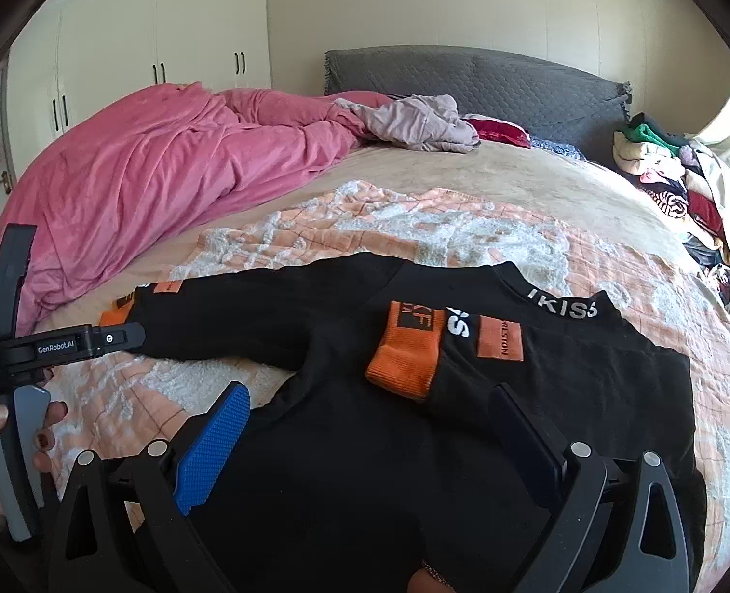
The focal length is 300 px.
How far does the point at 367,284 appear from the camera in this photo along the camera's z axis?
29.7 cm

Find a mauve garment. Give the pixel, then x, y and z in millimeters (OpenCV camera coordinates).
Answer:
(414,119), at (177, -643, 929)

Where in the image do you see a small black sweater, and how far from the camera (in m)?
(351, 450), 0.169 m

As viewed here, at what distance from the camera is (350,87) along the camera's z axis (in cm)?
179.3

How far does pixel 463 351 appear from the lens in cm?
23.4

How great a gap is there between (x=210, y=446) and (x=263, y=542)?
10.0 cm

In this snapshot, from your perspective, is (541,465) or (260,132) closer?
(541,465)

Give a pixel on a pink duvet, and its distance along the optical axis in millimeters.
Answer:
(145,180), 380 millimeters

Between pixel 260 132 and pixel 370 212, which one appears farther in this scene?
pixel 260 132

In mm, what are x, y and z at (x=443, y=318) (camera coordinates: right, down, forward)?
(68, 19, 252)

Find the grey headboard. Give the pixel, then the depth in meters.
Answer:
[482, 82], 1.415 meters

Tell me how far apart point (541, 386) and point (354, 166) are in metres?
0.76

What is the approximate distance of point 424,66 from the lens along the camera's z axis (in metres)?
1.53

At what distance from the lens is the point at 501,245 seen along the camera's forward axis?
1.272 ft

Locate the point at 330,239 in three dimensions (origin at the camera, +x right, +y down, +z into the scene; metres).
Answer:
(-0.046, -0.076, 0.387)

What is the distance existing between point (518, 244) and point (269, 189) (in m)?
0.52

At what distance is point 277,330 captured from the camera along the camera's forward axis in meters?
0.25

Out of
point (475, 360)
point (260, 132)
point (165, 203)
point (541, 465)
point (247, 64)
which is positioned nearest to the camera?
point (541, 465)

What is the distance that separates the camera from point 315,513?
0.428 feet

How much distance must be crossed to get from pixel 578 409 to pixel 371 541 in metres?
0.18

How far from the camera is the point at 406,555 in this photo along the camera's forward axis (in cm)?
11.0
